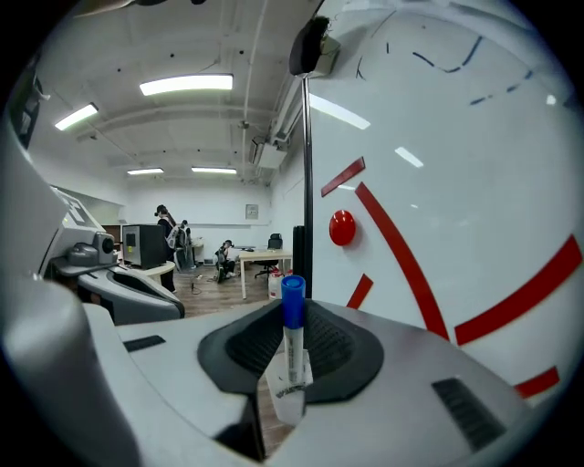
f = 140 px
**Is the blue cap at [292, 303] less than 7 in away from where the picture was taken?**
Yes

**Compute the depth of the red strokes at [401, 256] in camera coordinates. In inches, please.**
That's 2.7 in.

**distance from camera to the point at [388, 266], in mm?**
Maybe 75 mm.

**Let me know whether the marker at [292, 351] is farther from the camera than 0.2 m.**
No

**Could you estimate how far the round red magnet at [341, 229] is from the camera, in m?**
Depth: 0.106 m.

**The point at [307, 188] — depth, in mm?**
Its depth is about 182 mm.

